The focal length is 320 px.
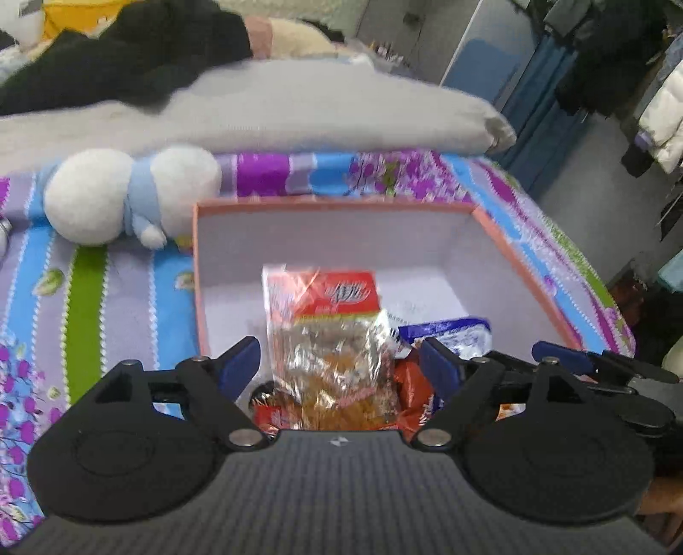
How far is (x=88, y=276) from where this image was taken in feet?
0.897

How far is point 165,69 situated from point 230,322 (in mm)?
537

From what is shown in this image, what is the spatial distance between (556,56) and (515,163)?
909 millimetres

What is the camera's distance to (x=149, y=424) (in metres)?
0.055

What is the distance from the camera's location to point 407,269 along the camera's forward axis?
0.426 meters

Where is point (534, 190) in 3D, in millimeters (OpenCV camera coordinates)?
(1426, -572, 2013)

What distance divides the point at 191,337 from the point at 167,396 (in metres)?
0.218

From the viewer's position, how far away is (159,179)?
0.280 meters

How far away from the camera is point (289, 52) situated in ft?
2.730

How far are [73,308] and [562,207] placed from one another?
8.279ft

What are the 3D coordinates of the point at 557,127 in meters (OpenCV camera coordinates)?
(1.460, -0.951, 1.648)

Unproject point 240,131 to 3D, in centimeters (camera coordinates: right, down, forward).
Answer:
(-15.4, -20.6, 43.7)

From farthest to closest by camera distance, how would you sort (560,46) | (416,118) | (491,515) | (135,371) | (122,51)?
(560,46)
(416,118)
(122,51)
(135,371)
(491,515)

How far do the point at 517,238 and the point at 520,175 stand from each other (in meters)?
1.814

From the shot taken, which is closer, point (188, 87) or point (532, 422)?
point (532, 422)

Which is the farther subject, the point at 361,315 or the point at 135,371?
the point at 361,315

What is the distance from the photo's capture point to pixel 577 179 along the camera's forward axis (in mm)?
1707

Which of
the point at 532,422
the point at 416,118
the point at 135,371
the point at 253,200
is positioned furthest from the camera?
the point at 416,118

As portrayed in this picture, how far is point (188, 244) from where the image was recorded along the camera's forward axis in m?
0.339

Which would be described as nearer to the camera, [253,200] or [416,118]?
[253,200]

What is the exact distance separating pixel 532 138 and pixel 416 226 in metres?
2.119

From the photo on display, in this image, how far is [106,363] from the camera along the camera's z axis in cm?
23.1

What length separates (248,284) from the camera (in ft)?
1.120
